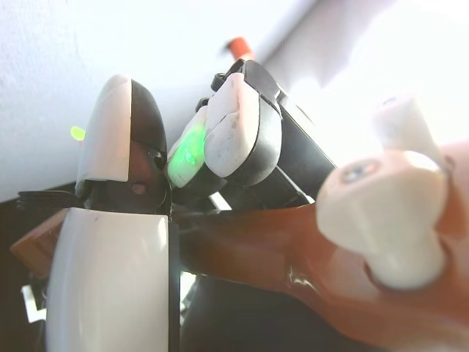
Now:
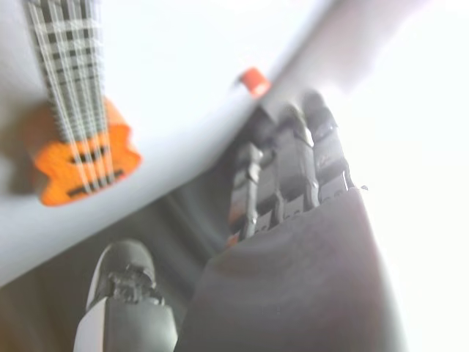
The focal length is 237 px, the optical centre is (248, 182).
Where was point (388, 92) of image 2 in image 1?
[360, 87]
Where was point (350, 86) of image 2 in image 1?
[328, 78]
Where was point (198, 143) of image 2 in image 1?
[181, 109]
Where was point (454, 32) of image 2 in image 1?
[418, 35]
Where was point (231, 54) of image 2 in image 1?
[223, 14]
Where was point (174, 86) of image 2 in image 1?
[163, 26]
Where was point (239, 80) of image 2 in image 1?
[227, 46]
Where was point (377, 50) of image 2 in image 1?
[354, 45]
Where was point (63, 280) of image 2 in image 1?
[14, 226]
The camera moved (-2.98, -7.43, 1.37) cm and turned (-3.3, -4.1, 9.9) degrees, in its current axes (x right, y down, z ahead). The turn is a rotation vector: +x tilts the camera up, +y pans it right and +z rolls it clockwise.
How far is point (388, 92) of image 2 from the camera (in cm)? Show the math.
Same point in image 1: (360, 87)
Lens distortion: small
Without the rotation = (360, 87) rotated by (3.3, 4.1, -9.9) degrees = (364, 46)
Parallax in y = 46 - 92 = -46 px
Pixels from centre = 46 - 182 = -136 px
Depth = (focal length × move down - pixels from centre × move ahead) / parallax = (237 × (-7.43) - (-136) × 1.37) / (-46) = (-1760.91 - (-186.32)) / (-46) = -1574.59 / (-46) = 34.2 cm
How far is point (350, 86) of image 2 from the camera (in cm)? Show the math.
Same point in image 1: (328, 78)
Lens distortion: small
Without the rotation = (328, 78) rotated by (3.3, 4.1, -9.9) degrees = (328, 44)
Parallax in y = 44 - 86 = -42 px
Pixels from centre = 44 - 182 = -138 px
Depth = (focal length × move down - pixels from centre × move ahead) / parallax = (237 × (-7.43) - (-138) × 1.37) / (-42) = (-1760.91 - (-189.06)) / (-42) = -1571.85 / (-42) = 37.4 cm
